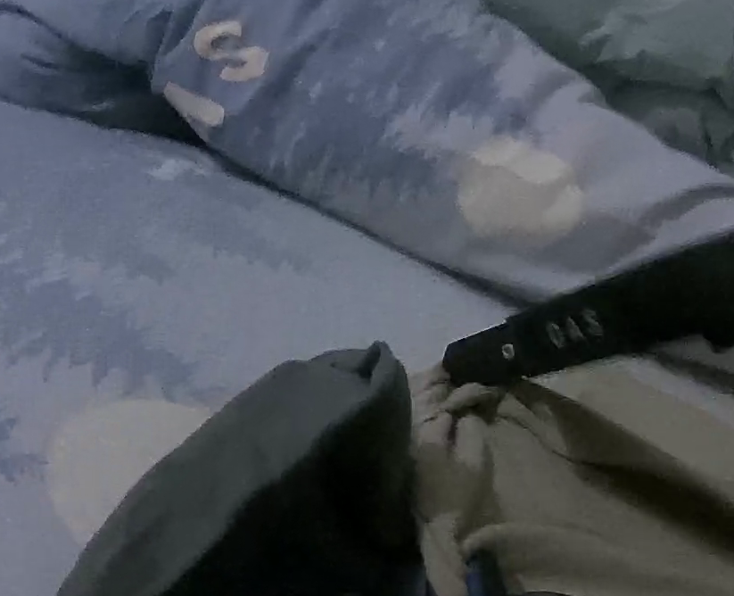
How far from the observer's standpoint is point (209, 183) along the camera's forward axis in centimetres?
45.8

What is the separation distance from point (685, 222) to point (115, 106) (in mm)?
446

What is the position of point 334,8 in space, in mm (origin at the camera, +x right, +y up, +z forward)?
(-28, 209, 440)

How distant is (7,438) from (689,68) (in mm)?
564

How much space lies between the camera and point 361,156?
0.439 metres

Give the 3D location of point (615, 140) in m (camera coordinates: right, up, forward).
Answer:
(0.179, 0.121, 0.452)

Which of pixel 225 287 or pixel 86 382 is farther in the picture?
pixel 225 287

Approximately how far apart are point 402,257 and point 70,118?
0.984 ft

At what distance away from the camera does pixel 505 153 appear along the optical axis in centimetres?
43.1

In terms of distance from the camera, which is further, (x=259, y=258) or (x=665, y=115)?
(x=665, y=115)

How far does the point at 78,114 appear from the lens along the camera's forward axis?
0.489m

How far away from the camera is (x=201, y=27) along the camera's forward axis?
1.461ft

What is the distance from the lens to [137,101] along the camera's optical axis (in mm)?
487

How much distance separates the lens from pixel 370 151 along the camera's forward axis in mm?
437

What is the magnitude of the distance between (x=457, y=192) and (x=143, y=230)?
201mm

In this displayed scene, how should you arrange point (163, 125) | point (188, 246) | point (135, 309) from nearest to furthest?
point (135, 309), point (188, 246), point (163, 125)

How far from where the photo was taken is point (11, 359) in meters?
0.224

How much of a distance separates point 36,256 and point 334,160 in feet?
0.707

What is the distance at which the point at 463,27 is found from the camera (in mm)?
451

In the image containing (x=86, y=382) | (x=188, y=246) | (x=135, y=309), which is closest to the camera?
(x=86, y=382)

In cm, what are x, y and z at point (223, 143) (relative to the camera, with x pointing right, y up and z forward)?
(-10.4, 11.3, 45.9)

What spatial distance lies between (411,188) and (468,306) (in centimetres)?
8.8

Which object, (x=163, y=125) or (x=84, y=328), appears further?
(x=163, y=125)
